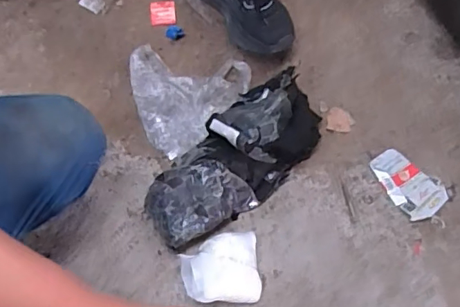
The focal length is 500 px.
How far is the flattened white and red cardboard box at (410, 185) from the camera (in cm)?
86.2
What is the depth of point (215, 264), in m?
0.726
